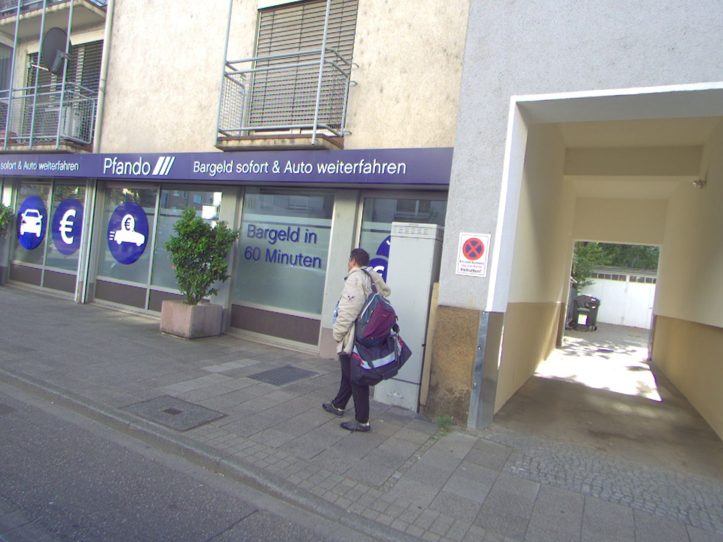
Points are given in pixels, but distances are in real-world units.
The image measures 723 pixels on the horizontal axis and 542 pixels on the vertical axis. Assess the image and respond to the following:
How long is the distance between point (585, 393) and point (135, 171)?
822 centimetres

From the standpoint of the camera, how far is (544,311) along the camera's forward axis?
879 cm

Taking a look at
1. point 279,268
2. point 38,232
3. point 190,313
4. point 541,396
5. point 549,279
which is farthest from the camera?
point 38,232

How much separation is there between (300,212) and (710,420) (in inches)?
301

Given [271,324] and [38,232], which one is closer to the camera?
[271,324]

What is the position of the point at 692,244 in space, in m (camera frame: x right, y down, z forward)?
(5.82, -0.44, 8.51)

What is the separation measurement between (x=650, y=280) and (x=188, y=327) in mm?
26167

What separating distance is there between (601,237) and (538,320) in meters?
6.89

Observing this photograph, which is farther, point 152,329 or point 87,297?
point 87,297

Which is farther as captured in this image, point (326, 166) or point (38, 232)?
point (38, 232)

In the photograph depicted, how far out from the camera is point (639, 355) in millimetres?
14406

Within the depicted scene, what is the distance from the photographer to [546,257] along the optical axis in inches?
322

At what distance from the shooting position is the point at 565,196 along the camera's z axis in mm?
10284

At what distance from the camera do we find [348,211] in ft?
22.7

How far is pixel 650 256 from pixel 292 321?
34.0 metres

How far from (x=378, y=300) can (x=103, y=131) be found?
27.1ft

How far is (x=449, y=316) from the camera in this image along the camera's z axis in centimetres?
469

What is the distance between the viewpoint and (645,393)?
303 inches

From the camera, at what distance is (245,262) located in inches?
317

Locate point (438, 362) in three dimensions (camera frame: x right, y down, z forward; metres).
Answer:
(0.77, 0.89, 4.76)

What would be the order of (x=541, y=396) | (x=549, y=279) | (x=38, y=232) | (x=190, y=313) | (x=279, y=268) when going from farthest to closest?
(x=38, y=232), (x=549, y=279), (x=279, y=268), (x=190, y=313), (x=541, y=396)

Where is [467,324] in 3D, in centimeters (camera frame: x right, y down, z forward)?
(102, 50, 461)

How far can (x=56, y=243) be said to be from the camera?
10.2m
